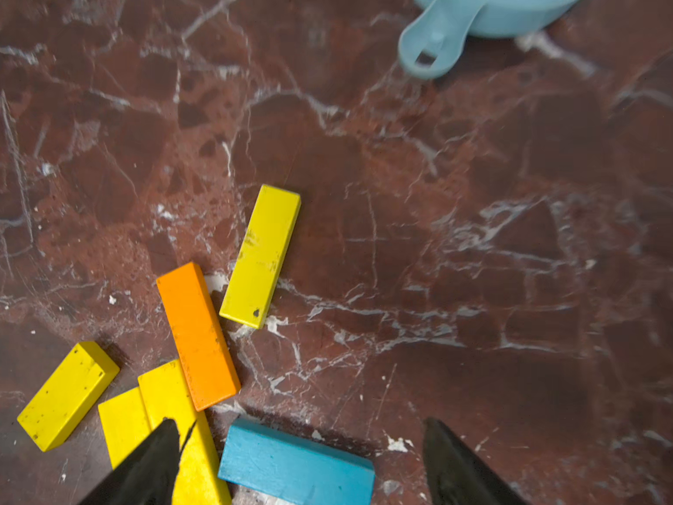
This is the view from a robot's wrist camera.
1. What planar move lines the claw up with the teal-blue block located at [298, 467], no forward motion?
0.0 inches left, then 3.6 inches down.
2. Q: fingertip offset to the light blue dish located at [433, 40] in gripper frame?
3.3 inches right, then 4.8 inches up, then 6.6 inches forward.
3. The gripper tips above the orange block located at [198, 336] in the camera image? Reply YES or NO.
NO.
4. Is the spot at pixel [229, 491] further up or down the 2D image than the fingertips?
Down.
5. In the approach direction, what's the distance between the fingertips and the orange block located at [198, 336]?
3.6 inches.
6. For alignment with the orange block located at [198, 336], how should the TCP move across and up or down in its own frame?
2.6 inches left, then 1.5 inches down.
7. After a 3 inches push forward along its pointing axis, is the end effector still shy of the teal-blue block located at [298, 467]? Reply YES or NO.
NO.
